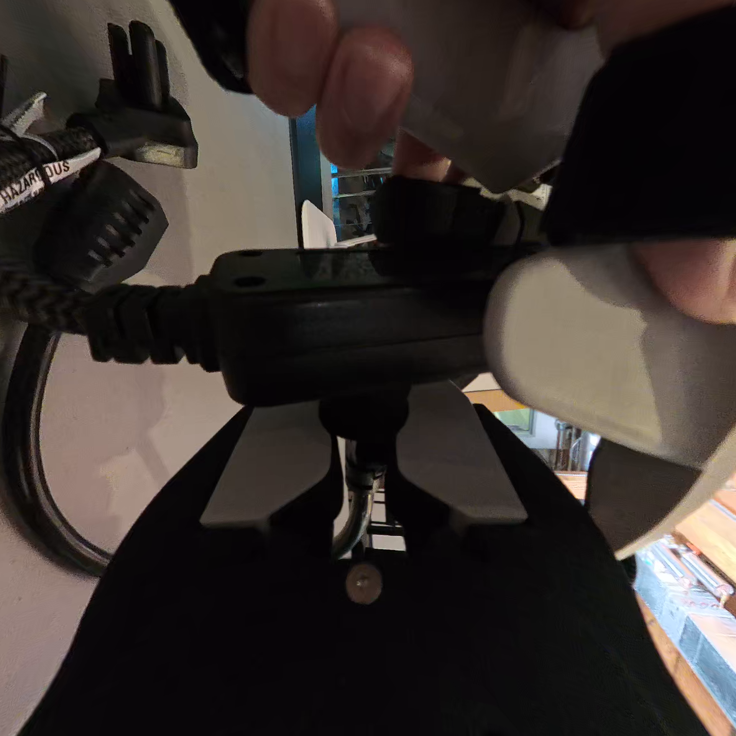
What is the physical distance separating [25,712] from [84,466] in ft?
0.279

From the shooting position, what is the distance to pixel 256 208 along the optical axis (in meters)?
0.271

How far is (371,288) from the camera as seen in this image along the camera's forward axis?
0.062m

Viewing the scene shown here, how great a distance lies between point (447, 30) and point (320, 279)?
2.03 inches

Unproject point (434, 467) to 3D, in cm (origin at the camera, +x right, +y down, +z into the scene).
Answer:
(1.6, 2.4, 7.5)

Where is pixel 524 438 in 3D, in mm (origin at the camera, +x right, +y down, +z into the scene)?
(2125, 960, 4190)

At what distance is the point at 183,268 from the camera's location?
0.187 meters

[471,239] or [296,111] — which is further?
[471,239]

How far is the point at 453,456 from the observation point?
0.078 metres

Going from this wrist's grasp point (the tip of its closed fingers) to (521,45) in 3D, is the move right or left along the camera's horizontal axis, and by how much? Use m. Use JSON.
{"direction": "right", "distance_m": 0.032}

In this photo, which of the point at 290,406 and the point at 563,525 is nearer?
the point at 563,525

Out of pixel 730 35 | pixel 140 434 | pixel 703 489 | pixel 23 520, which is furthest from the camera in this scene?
pixel 140 434

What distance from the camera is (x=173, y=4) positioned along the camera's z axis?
2.40 inches

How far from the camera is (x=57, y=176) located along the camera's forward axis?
0.099m

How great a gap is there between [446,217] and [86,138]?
0.419ft

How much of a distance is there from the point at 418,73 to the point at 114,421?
174 millimetres

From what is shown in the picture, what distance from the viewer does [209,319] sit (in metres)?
0.063

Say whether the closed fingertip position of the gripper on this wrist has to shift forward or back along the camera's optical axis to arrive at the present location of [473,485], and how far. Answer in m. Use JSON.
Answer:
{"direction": "back", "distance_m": 0.075}

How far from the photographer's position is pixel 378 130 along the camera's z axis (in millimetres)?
67

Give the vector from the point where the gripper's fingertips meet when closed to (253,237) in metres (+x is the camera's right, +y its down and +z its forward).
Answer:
(-0.098, -0.108, 0.124)

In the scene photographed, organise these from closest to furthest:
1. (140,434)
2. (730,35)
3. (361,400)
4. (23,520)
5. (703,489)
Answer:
(730,35), (703,489), (361,400), (23,520), (140,434)

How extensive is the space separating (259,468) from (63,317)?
59 millimetres

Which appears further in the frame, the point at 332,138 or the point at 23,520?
the point at 23,520

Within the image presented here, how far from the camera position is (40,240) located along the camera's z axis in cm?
10.8

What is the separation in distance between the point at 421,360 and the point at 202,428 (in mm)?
185

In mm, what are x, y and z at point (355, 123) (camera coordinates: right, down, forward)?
(-3, -51, 65)

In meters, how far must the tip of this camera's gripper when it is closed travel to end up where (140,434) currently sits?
0.123
